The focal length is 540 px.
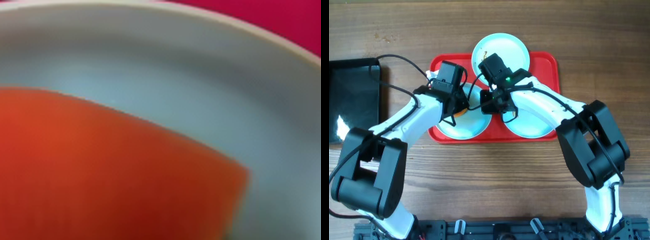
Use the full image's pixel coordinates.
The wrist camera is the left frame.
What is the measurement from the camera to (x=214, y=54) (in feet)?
0.370

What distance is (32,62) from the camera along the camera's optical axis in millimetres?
99

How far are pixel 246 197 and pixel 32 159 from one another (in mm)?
52

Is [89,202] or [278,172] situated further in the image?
[278,172]

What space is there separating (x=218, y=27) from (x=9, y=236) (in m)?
0.054

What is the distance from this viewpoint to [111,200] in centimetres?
9.9

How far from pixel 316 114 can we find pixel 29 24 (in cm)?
6.2

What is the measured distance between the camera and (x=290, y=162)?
0.125 metres

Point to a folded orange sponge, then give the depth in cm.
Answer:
[52,218], 9.0 cm

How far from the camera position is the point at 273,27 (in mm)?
131

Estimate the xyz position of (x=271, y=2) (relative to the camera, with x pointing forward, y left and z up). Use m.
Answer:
(0.131, -0.023, 0.025)

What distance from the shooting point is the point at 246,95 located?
12.0 centimetres

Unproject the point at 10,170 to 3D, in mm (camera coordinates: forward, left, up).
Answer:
(90, 25, -9)

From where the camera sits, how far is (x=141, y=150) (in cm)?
10.8

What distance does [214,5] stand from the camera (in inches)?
4.92

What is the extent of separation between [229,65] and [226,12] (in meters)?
0.017

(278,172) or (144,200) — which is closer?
(144,200)
